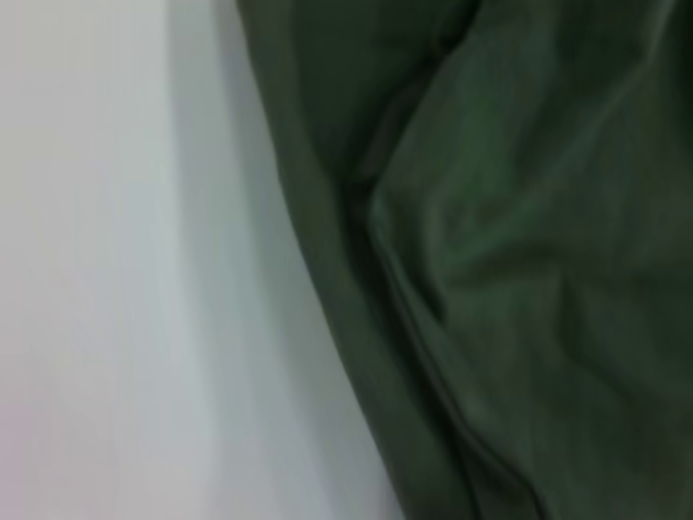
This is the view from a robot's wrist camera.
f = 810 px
(1) Range to the shirt at column 537, row 274? Tell me briefly.
Solution: The shirt at column 537, row 274 sits about 23.5 cm away.
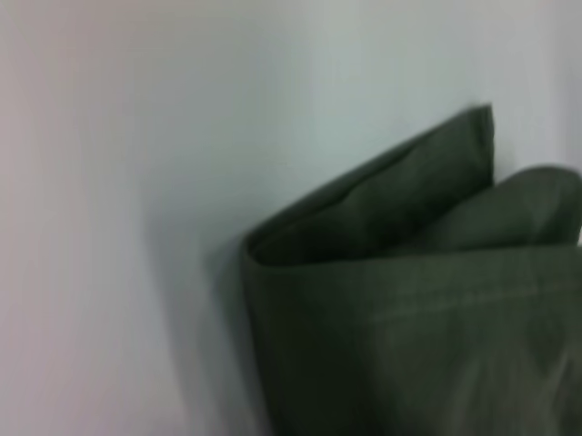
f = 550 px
(2) Range to pixel column 526, row 34? Tell me briefly.
Solution: Pixel column 526, row 34 sits about 39.4 cm away.
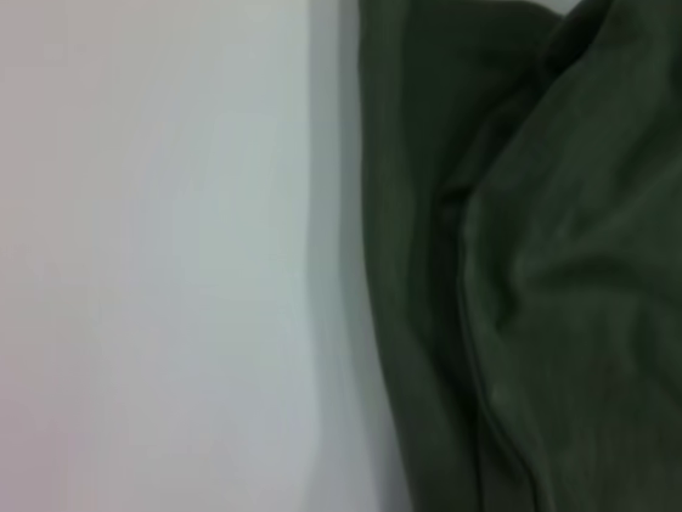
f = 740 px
(3) Range to the shirt at column 574, row 282? Tell me briefly.
Solution: The shirt at column 574, row 282 sits about 22.4 cm away.
